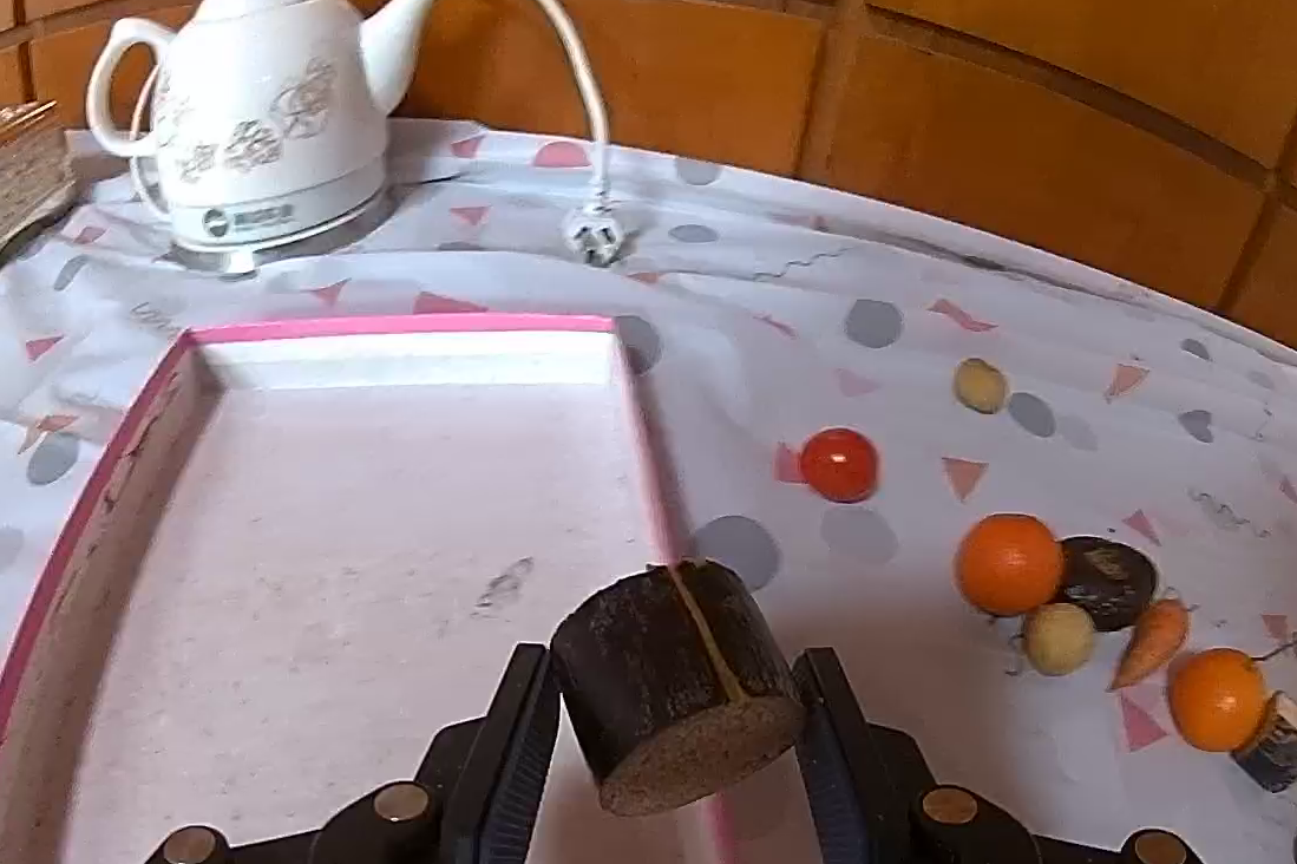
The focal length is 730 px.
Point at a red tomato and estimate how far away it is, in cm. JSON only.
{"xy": [838, 462], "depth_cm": 26.1}
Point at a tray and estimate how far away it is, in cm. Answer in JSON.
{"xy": [300, 568], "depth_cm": 20.6}
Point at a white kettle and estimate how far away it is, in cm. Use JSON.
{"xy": [274, 93], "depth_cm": 29.5}
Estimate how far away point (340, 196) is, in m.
0.361
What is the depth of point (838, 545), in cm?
25.1
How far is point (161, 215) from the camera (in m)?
0.376
